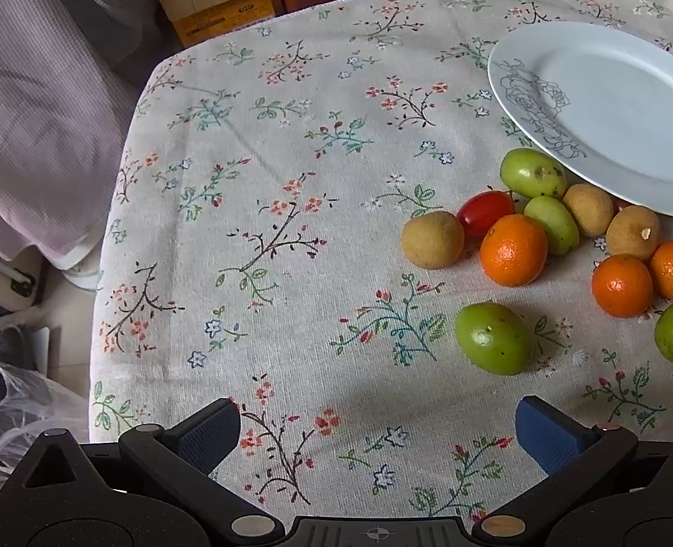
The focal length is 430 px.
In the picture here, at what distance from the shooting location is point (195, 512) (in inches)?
2.53

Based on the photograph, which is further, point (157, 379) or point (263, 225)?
point (263, 225)

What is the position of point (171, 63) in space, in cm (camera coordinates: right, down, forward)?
(-15.4, -19.1, 33.5)

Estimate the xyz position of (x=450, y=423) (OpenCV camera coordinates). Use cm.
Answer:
(4.7, 6.3, 16.7)

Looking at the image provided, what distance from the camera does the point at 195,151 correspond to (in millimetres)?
277

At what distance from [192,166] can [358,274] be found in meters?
0.144

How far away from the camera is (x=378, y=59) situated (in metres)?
0.292

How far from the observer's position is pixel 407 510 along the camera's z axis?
0.500 ft

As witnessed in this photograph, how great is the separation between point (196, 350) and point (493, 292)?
14.7cm

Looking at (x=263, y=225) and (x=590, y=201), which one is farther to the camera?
(x=263, y=225)

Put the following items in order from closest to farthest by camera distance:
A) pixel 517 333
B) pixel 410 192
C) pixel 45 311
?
pixel 517 333 → pixel 410 192 → pixel 45 311

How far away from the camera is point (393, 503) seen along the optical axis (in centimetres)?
15.5

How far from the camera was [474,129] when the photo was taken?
0.783ft

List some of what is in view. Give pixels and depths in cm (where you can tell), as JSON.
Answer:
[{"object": "green fruit", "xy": [493, 337], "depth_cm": 15.9}, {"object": "plastic bag", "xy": [7, 407]}, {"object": "tablecloth", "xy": [276, 223], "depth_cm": 23.5}]

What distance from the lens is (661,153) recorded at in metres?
0.205

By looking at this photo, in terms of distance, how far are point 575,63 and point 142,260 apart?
0.327m

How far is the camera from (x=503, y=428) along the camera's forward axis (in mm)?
161

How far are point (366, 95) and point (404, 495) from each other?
24.4 cm
